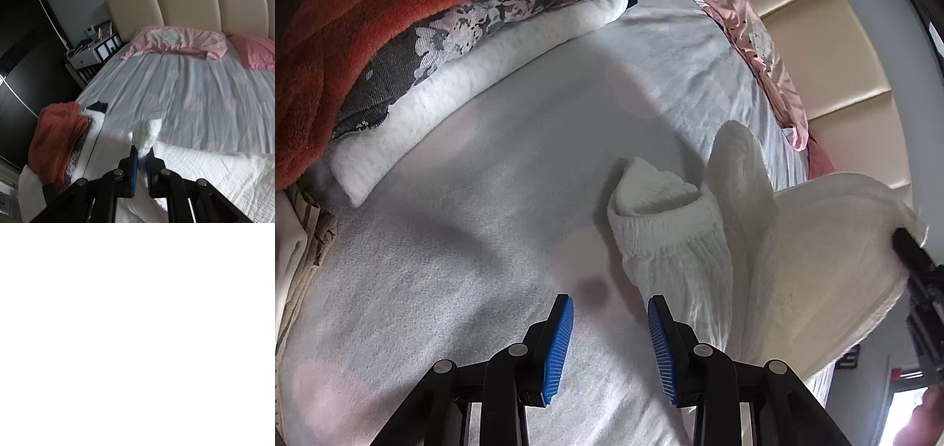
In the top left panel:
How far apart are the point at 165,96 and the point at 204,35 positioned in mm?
542

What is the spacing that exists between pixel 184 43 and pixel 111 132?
61.8 centimetres

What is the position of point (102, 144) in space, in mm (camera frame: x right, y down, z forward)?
(-119, 111, 379)

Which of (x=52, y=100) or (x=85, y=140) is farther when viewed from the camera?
(x=52, y=100)

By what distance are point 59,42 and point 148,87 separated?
1.500 metres

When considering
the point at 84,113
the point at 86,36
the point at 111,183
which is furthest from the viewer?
the point at 86,36

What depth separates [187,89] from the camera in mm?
404

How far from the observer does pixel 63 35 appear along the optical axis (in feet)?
3.766

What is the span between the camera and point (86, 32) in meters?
1.107

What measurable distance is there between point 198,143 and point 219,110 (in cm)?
13.6

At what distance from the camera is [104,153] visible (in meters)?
0.356

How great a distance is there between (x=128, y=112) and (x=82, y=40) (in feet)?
4.141

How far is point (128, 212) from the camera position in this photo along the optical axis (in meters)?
0.219

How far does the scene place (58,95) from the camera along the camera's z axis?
1.307 metres

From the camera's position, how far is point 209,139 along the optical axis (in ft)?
0.895

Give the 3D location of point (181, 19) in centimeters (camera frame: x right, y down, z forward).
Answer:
(31.9, -70.6, 66.1)

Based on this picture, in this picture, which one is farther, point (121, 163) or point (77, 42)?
point (77, 42)

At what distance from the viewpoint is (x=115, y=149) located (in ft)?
1.151

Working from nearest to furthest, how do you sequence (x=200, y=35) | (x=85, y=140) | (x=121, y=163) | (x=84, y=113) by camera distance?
(x=121, y=163)
(x=85, y=140)
(x=84, y=113)
(x=200, y=35)

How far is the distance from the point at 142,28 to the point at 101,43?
1.202 ft

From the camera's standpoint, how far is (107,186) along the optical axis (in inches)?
2.41

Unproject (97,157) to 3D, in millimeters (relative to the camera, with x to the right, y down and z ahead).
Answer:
(-133, 146, 355)
